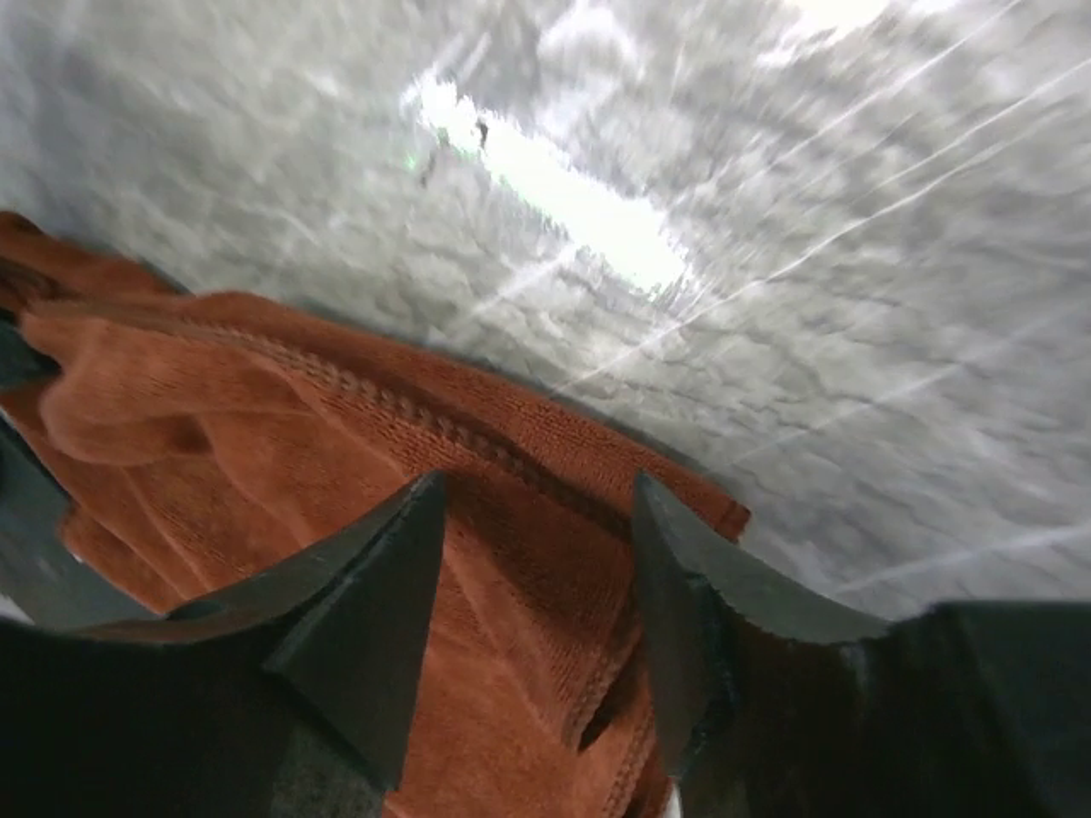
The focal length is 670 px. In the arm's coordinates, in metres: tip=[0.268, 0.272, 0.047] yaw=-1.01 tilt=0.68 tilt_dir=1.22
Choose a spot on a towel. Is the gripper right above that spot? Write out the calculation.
Towel: at (217, 430)
Spot straight below the gripper: (551, 475)
Offset right in the image ≈ -0.114 m
Offset up in the image ≈ -0.008 m (measured parallel to the ground, though from here the point appears above the landing spot)
Image right, in the arm's axes = (cos(yaw), sin(yaw)) = (cos(-1.01), sin(-1.01)) = (0.532, -0.847)
Image up, in the arm's axes = (-sin(yaw), cos(yaw)) = (0.847, 0.532)
Move = offset right × image right + offset up × image up = -0.114 × (0.532, -0.847) + (-0.008) × (0.847, 0.532) = (-0.067, 0.092) m
Goal = tip + move = (0.268, 0.272) + (-0.067, 0.092) = (0.201, 0.364) m
Length of the move = √((-0.067)² + 0.092²) = 0.114 m
Lined up (within 0.02 m)? 0.114 ≥ 0.02, so no
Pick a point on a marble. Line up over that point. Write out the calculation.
Marble: at (778, 234)
Spot straight below the gripper: (551, 475)
Offset right in the image ≈ 0.041 m
Offset up in the image ≈ 0.054 m
Image right, in the arm's axes = (cos(yaw), sin(yaw)) = (cos(-1.01), sin(-1.01)) = (0.532, -0.847)
Image up, in the arm's axes = (-sin(yaw), cos(yaw)) = (0.847, 0.532)
Move = offset right × image right + offset up × image up = 0.041 × (0.532, -0.847) + 0.054 × (0.847, 0.532) = (0.068, -0.006) m
Goal = tip + move = (0.268, 0.272) + (0.068, -0.006) = (0.336, 0.266) m
Length of the move = √(0.068² + (-0.006)²) = 0.068 m
Lined up already (within 0.02 m)? 0.068 ≥ 0.02, so no
